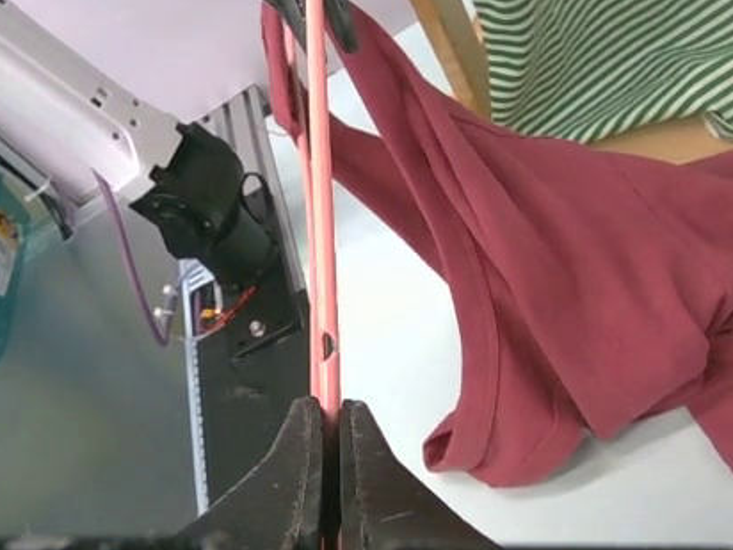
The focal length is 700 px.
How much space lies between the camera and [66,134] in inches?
20.26

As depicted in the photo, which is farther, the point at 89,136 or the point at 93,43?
the point at 93,43

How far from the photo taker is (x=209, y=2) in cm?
79.3

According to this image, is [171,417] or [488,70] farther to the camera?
[171,417]

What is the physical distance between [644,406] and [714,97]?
0.787ft

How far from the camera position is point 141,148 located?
52.7 centimetres

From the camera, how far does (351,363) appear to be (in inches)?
21.27

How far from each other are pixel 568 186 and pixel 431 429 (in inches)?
7.91

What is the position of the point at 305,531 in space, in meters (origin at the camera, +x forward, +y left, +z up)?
(0.077, 0.007, -0.029)

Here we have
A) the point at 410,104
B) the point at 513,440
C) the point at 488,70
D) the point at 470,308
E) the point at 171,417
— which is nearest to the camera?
the point at 410,104

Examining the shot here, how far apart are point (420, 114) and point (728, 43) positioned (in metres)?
0.330

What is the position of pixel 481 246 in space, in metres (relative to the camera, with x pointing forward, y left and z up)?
(0.335, -0.054, 0.013)

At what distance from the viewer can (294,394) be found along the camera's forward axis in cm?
54.5

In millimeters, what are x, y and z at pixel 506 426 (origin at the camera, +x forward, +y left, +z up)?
(383, -77, -84)

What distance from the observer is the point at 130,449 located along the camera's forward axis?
1.962ft

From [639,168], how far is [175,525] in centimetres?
41.4

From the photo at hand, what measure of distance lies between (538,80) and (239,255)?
0.282 m

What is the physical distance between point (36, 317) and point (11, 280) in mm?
72

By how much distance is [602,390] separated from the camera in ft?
1.204

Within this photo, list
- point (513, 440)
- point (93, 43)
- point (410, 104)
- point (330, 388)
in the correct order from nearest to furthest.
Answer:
point (330, 388)
point (410, 104)
point (513, 440)
point (93, 43)

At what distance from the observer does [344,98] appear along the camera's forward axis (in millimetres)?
771

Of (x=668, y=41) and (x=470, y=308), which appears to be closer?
(x=470, y=308)

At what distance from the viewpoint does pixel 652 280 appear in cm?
36.0
